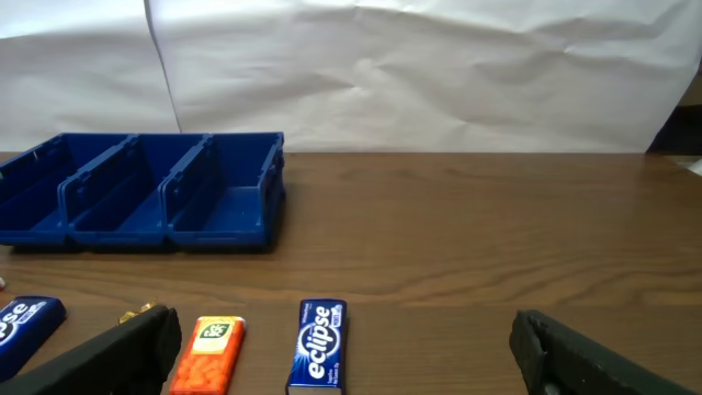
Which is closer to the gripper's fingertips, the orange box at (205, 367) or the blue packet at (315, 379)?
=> the blue packet
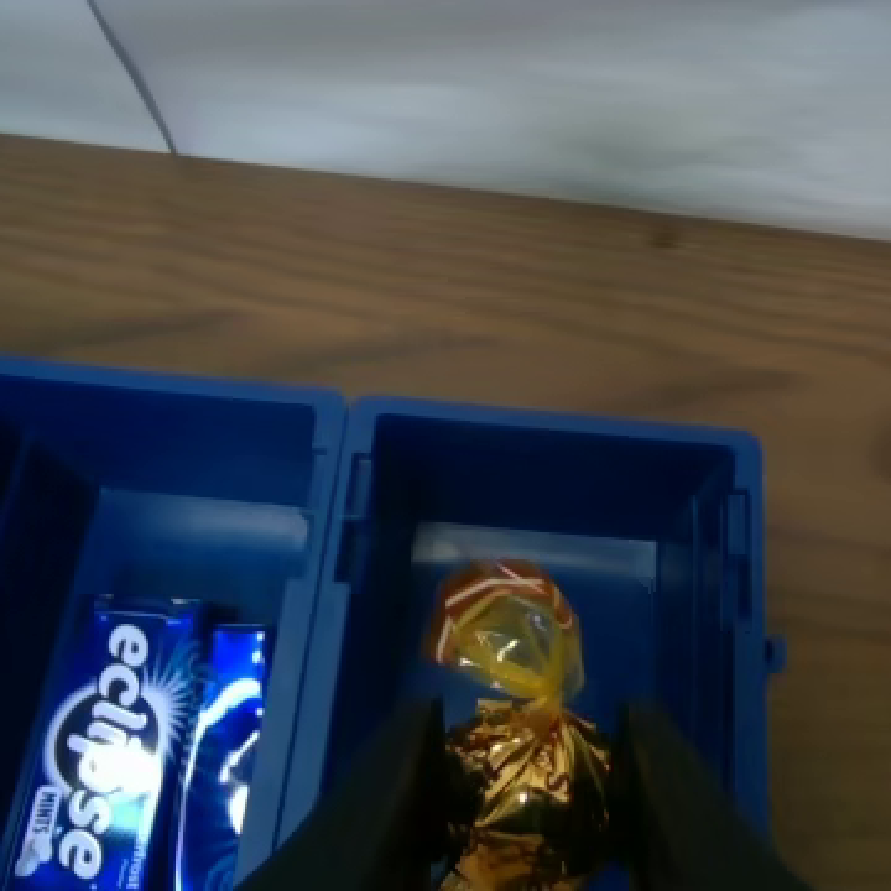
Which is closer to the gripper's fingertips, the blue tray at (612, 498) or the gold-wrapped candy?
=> the gold-wrapped candy
